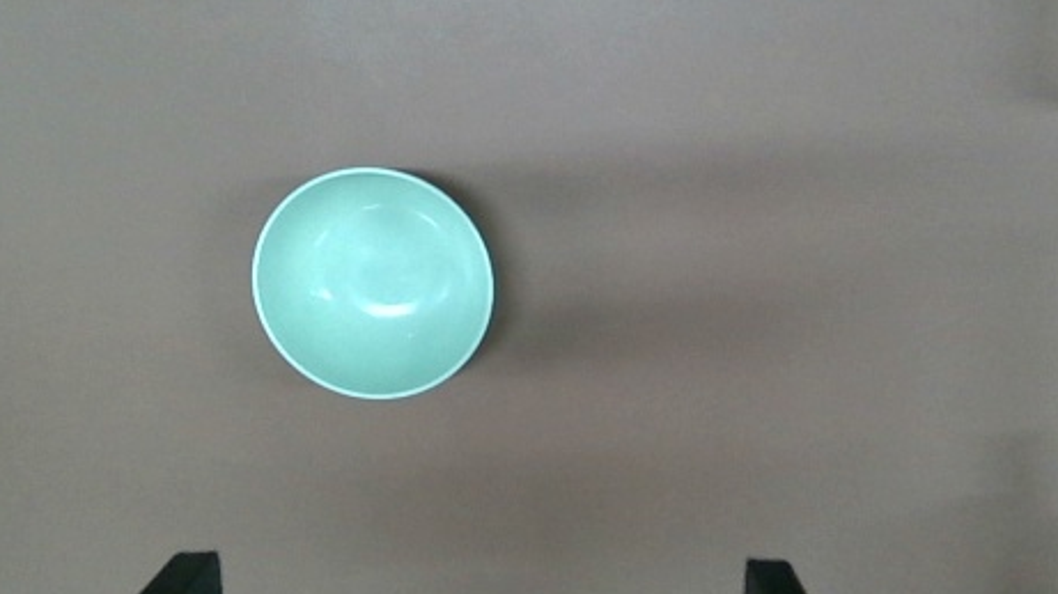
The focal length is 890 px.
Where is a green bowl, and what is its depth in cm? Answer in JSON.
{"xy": [372, 274], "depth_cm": 54.3}
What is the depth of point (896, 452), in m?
0.57
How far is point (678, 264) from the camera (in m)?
0.55
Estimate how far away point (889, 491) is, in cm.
58.0
